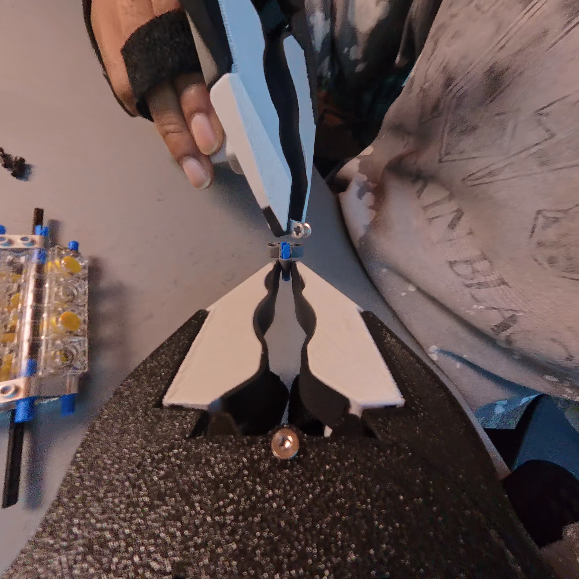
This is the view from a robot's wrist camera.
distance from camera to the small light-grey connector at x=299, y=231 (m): 0.125
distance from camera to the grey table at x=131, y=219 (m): 0.178
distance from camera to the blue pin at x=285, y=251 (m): 0.130
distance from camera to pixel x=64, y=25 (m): 0.250
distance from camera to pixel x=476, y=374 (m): 0.220
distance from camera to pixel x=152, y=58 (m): 0.101
